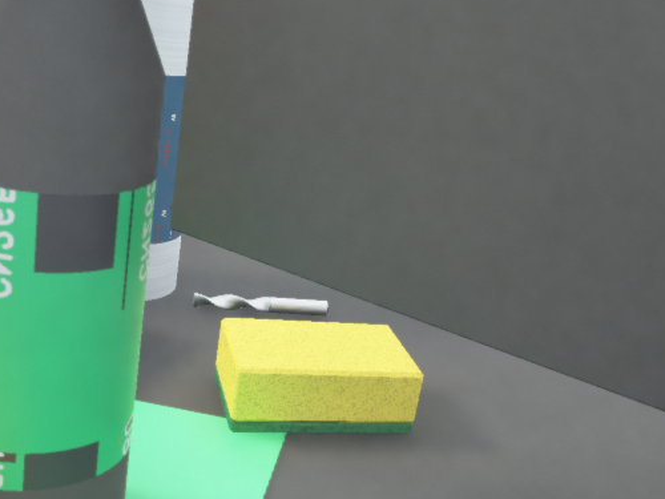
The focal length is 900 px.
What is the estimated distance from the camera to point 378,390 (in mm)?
471

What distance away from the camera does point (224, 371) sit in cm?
48.6

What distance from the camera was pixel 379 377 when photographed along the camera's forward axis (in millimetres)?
469

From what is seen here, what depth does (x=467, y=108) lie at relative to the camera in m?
0.327

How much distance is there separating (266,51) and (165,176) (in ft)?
0.766

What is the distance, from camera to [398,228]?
351 millimetres

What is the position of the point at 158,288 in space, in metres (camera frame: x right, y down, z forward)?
(-0.116, 0.026, 0.612)

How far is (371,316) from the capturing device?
645 millimetres

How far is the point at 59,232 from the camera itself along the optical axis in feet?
0.969

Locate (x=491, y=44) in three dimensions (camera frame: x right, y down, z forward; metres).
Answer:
(0.056, -0.073, 0.318)

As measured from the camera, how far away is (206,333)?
1.880ft

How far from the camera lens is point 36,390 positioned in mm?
311

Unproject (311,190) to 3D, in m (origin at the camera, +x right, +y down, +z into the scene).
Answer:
(-0.008, -0.024, 0.369)
